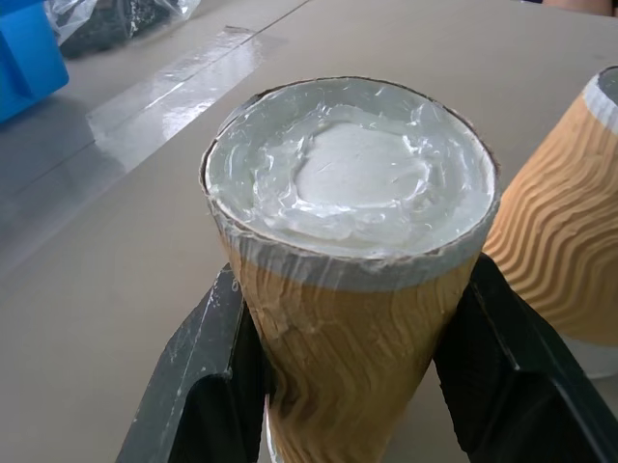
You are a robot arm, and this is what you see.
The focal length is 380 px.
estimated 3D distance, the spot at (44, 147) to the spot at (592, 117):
23.8 cm
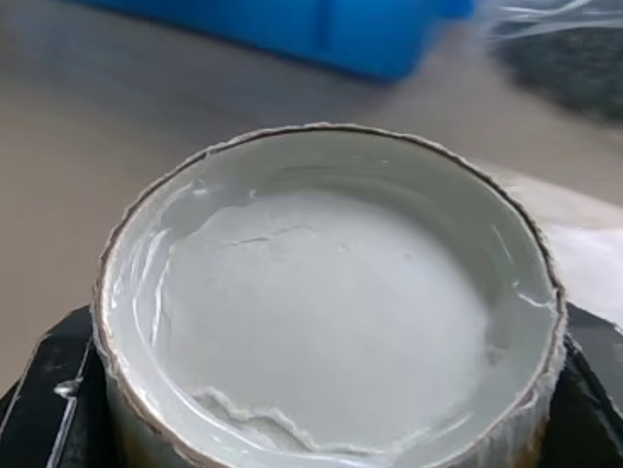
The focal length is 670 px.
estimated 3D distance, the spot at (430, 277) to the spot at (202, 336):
2.7 cm
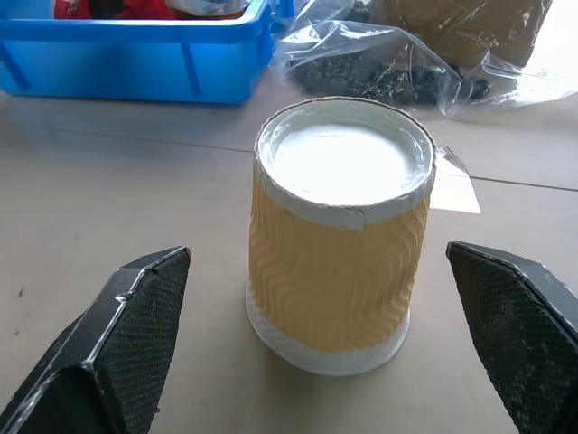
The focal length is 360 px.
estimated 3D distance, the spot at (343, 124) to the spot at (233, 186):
10.1 cm
